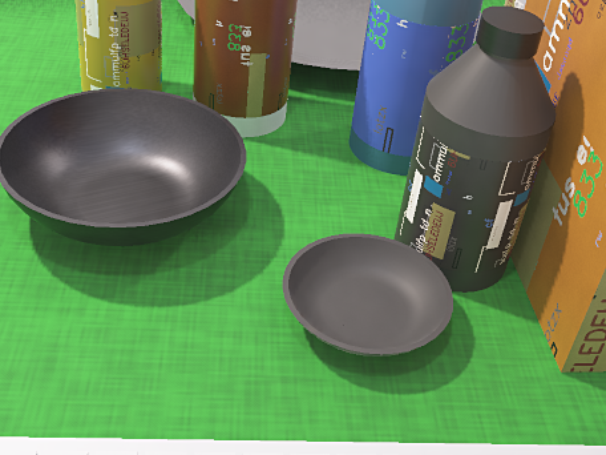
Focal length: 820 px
Q: How far apart are the bowl at (367, 294) and the bottle at (479, 152) in real space, point to point?
A: 97 millimeters
Q: From the camera, how far is the bottle at (479, 152)?
A: 386 millimeters
Q: depth check: the bowl at (367, 294) vs the point at (253, 47), which is farther
A: the point at (253, 47)
Q: I'd like to know the distance between the point at (491, 220) and the point at (235, 28).
A: 195 millimeters
